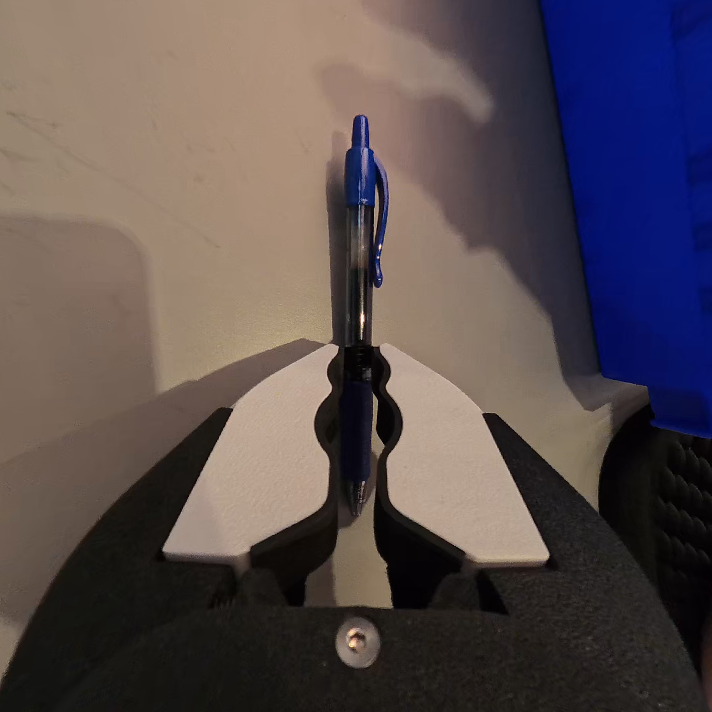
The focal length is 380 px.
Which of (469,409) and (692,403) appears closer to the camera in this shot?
(469,409)

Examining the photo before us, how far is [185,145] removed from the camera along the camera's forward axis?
0.417 ft

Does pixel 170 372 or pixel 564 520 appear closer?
pixel 564 520

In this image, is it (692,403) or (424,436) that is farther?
(692,403)

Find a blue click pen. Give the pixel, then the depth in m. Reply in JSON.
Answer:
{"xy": [359, 261], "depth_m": 0.133}

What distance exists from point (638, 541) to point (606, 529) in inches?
6.83

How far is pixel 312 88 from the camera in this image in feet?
0.47

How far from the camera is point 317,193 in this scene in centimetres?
14.3

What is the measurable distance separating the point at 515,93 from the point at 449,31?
3.9 cm

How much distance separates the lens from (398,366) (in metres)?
0.11

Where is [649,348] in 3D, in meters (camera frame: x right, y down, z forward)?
(0.130, -0.002, 0.170)

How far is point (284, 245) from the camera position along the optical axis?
0.14 meters

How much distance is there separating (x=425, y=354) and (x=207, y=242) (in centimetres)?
9.3

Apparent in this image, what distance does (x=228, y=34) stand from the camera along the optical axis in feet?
0.43

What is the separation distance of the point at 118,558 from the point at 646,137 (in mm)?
212

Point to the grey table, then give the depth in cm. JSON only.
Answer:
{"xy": [102, 113], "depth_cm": 11.9}

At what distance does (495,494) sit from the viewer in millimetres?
73

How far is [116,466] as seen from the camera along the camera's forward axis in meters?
0.12

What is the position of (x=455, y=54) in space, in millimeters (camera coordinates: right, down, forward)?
(41, -122, 163)
